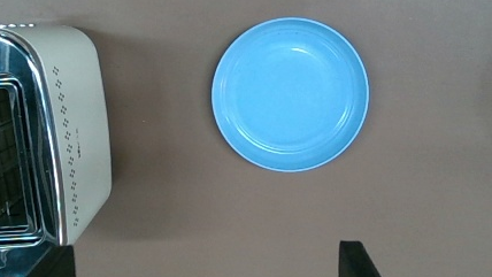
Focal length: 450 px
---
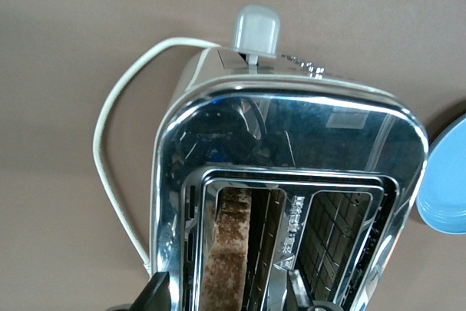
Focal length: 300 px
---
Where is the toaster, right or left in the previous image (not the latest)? Left.
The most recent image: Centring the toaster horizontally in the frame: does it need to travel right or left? Left.
